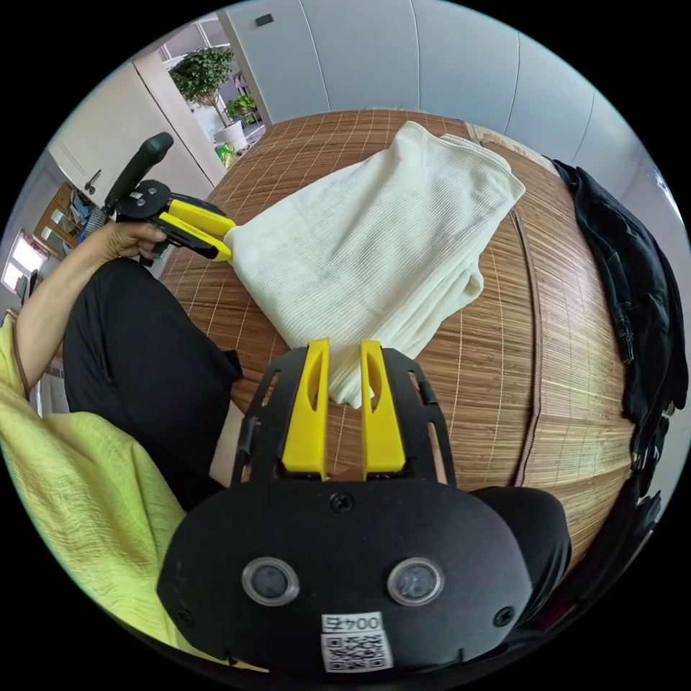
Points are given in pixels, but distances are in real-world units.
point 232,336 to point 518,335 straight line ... 0.43 meters
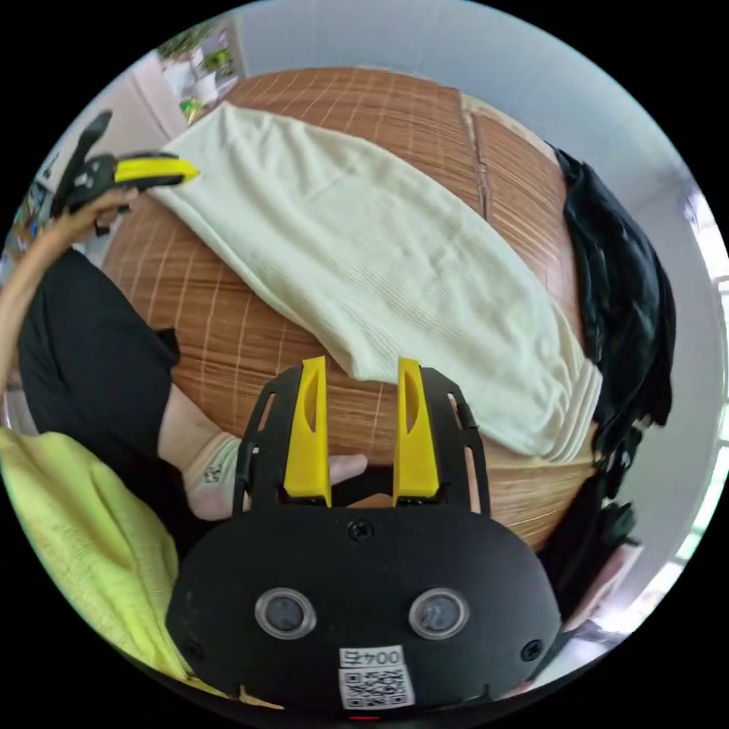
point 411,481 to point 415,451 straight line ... 0.01 meters
